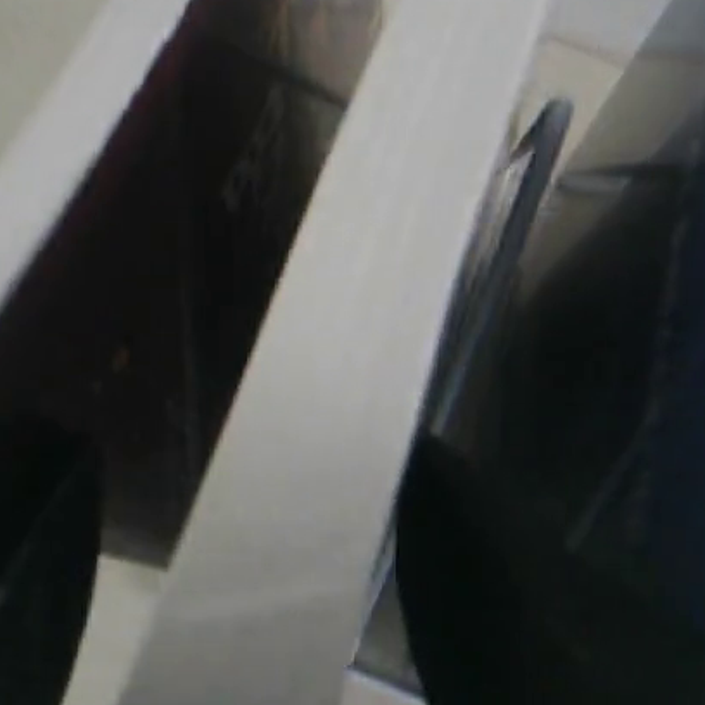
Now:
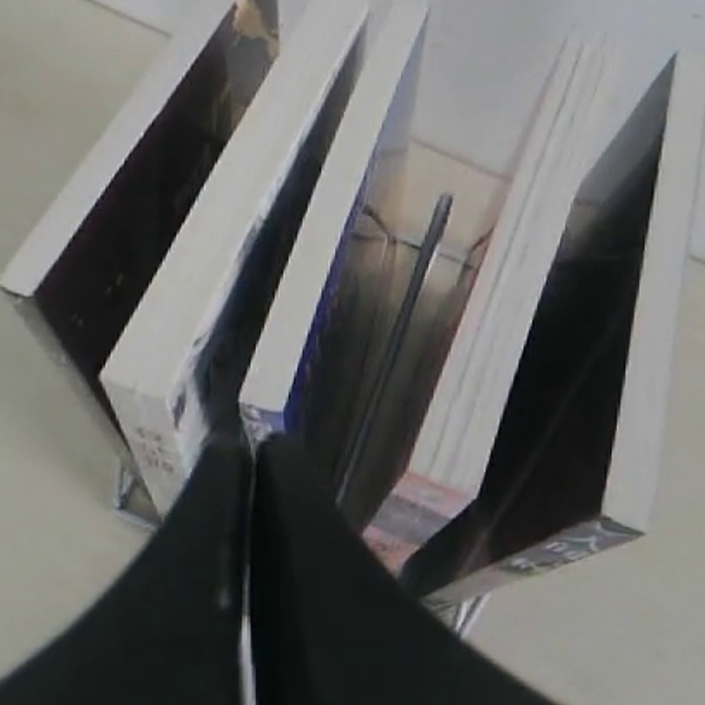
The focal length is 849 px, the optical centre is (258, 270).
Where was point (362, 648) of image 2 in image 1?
on the gripper
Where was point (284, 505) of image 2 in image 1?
on the gripper
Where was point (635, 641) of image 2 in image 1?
out of view
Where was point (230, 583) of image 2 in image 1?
on the gripper
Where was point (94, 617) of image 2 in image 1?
on the gripper
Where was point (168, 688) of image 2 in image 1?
on the gripper
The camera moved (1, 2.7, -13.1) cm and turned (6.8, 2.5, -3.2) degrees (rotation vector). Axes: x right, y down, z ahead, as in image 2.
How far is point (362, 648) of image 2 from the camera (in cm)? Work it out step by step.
Match in image 1: it moves with the camera, so can't triangulate
Estimated depth ~ 6.9 cm
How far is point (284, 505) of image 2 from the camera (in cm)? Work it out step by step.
Match in image 1: it moves with the camera, so can't triangulate
Estimated depth ~ 9.5 cm
